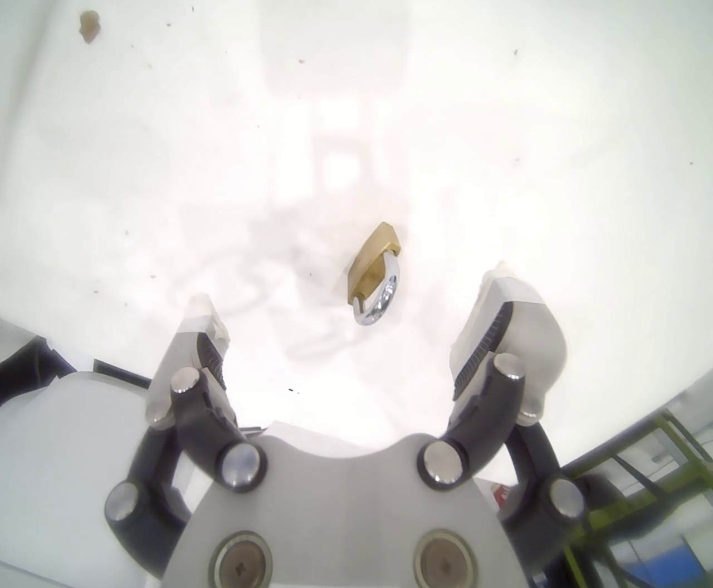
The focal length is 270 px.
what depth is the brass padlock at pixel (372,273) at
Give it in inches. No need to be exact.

6 inches

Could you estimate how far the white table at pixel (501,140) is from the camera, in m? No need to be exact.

0.14 metres

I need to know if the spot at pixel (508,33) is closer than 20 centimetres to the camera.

Yes

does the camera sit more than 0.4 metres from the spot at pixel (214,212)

No

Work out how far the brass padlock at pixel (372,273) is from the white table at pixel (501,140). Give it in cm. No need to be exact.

10 centimetres

